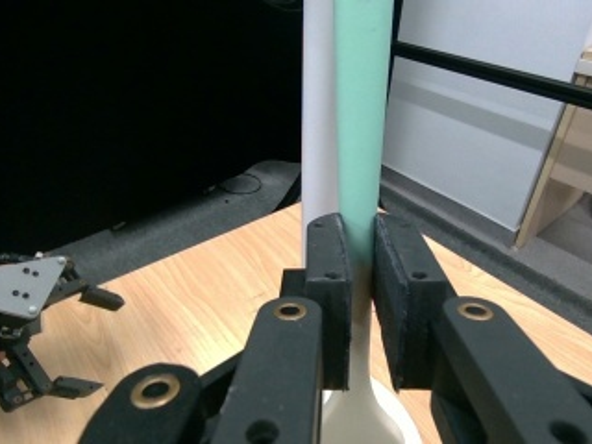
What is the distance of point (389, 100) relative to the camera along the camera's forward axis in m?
1.791

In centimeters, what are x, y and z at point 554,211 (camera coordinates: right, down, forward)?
(108.9, -4.3, 161.9)

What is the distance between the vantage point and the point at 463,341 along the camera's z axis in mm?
60

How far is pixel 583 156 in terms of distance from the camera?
4.092ft

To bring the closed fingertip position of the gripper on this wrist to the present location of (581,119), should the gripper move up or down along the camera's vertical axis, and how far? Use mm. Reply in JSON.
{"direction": "up", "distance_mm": 333}

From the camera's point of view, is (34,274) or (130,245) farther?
(130,245)

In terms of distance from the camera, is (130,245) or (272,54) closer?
(130,245)

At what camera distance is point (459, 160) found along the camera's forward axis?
160.9cm

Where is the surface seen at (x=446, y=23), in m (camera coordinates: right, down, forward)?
(0.554, -0.732, 1.437)

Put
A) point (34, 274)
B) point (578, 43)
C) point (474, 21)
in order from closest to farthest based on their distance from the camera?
1. point (34, 274)
2. point (578, 43)
3. point (474, 21)

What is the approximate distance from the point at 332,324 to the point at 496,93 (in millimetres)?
1560

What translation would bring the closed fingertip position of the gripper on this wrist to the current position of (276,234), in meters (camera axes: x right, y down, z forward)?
(-0.047, 0.013, 0.537)

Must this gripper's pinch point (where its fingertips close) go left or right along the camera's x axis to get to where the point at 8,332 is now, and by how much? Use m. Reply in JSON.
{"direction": "left", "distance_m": 0.259}

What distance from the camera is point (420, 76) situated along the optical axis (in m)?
1.612

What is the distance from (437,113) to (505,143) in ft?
1.020

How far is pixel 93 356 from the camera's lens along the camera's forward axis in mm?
470

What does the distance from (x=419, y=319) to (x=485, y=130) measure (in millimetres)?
1601

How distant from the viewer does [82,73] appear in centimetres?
131.0

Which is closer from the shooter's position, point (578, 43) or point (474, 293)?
point (474, 293)

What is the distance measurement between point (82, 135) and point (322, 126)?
1466mm

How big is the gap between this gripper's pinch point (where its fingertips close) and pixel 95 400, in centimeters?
42.4

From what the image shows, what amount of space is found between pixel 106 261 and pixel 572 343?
1500mm

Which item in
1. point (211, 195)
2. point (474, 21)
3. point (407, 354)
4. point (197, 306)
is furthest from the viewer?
point (211, 195)

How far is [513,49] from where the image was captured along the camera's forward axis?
1.279 metres

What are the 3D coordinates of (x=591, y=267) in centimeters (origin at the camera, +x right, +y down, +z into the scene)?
(112.3, 17.3, 144.9)

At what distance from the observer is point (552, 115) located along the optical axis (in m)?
1.259

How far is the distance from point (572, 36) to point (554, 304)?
854mm
